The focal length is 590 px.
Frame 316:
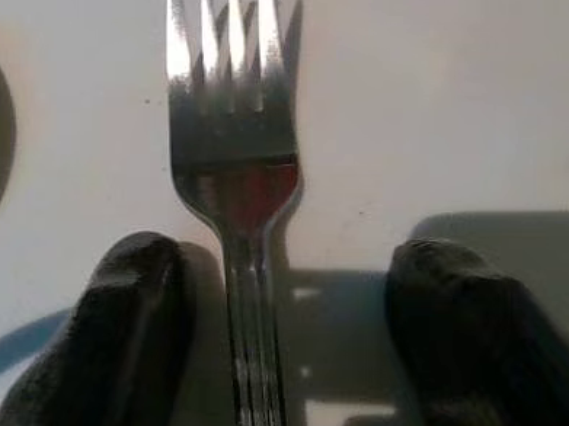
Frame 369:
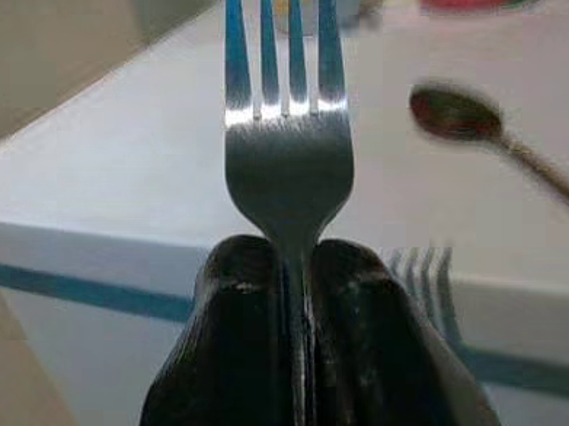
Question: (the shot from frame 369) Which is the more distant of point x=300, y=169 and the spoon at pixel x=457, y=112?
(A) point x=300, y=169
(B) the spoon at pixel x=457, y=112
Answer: B

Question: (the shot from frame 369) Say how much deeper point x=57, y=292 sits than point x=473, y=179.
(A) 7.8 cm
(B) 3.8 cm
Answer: A

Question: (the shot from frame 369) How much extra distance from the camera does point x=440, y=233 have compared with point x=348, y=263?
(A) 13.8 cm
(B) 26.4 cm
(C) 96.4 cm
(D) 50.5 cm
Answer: A

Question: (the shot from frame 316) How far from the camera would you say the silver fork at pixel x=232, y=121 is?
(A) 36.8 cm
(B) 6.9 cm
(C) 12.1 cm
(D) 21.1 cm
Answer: C

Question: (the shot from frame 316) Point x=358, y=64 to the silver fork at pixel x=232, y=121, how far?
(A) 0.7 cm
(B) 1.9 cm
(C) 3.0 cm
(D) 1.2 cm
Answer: C

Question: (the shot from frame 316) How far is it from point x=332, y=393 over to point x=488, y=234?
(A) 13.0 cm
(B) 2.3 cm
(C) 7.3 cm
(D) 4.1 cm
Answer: D

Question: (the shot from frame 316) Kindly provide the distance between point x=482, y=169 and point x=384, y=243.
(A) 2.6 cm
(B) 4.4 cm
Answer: A

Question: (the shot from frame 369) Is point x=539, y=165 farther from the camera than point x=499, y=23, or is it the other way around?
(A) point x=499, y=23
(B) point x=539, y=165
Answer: A

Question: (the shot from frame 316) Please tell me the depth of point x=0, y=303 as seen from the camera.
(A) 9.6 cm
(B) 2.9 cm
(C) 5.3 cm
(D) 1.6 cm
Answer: A

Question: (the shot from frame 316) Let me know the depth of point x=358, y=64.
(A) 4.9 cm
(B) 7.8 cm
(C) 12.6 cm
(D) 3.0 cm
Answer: C

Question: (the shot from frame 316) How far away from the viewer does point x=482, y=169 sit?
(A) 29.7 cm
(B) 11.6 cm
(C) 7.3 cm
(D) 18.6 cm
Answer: B

